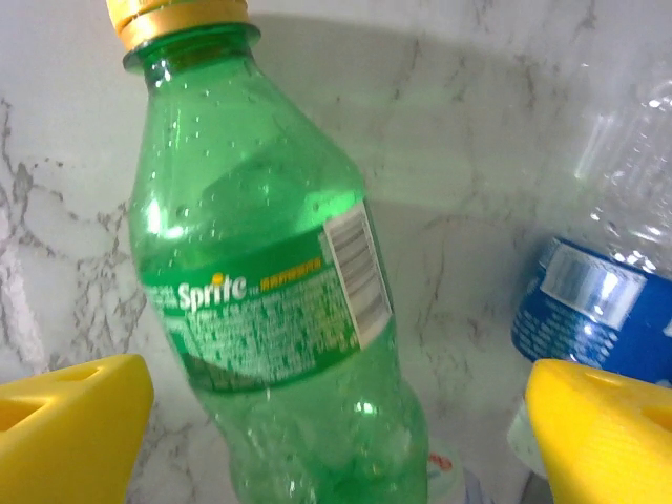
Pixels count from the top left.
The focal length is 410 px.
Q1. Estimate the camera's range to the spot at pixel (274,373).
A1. 0.087 m

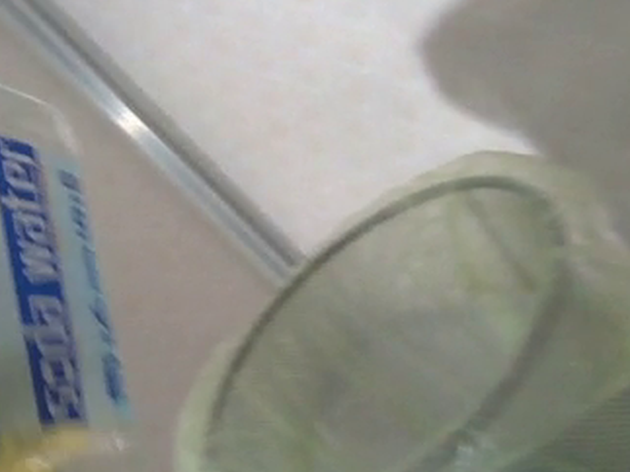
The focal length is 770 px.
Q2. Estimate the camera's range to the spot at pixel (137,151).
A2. 0.922 m

